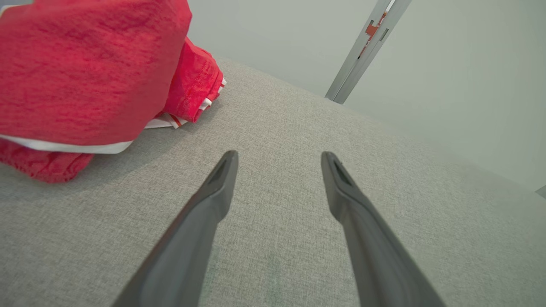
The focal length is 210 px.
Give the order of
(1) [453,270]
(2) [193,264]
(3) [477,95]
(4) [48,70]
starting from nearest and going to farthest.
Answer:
(2) [193,264] < (4) [48,70] < (1) [453,270] < (3) [477,95]

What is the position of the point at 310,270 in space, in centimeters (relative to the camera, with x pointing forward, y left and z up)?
(16.7, -3.1, -10.0)

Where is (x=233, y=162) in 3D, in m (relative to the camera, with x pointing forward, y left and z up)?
(0.096, 0.018, -0.007)

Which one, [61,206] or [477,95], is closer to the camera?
[61,206]

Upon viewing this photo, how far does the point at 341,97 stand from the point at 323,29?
0.761 ft

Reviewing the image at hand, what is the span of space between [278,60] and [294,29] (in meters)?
0.103

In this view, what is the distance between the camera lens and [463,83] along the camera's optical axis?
61.9cm

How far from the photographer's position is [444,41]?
0.564 m

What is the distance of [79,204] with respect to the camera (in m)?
0.148

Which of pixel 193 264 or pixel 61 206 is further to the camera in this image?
pixel 61 206

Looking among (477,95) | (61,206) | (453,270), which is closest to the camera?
(61,206)

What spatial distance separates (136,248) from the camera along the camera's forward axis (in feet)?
0.463

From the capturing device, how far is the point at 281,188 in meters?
0.211

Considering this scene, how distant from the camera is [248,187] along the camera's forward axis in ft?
0.656

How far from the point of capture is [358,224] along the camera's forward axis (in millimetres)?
68

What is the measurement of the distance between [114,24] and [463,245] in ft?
1.286

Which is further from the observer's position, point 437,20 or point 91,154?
point 437,20

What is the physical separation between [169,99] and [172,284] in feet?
0.621

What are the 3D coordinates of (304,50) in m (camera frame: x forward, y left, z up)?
(0.652, -0.101, 0.304)

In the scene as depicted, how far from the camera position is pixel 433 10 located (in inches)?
20.77

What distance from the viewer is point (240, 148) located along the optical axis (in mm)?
232

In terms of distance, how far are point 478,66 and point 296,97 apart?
24.61 inches

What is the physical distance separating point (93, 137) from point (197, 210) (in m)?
0.114
